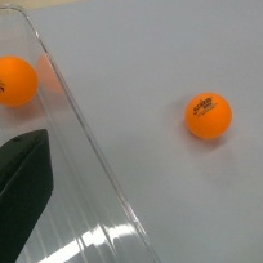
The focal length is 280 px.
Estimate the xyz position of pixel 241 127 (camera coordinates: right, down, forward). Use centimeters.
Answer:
(10.7, -0.4, 26.8)

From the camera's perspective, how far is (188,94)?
283 millimetres

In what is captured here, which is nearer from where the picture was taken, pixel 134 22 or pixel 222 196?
pixel 222 196

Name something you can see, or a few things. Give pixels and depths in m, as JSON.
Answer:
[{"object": "table ball", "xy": [209, 116], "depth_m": 0.226}]

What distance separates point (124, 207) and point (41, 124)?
0.138 metres

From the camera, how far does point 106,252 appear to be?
192 millimetres

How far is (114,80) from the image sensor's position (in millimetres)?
280

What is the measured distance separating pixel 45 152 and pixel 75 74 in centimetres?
20.4

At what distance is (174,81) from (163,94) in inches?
0.93

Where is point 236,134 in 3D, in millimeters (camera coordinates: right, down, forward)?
(100, 3, 262)

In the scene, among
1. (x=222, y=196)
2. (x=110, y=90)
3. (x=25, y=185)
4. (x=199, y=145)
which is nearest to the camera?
(x=25, y=185)

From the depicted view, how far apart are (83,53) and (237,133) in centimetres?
17.7

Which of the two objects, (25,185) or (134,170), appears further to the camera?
(134,170)

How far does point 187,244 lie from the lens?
0.661 ft

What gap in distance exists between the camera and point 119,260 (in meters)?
0.189

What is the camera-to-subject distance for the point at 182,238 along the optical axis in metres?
0.203

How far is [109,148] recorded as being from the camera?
0.775ft

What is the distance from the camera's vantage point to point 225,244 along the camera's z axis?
0.672ft
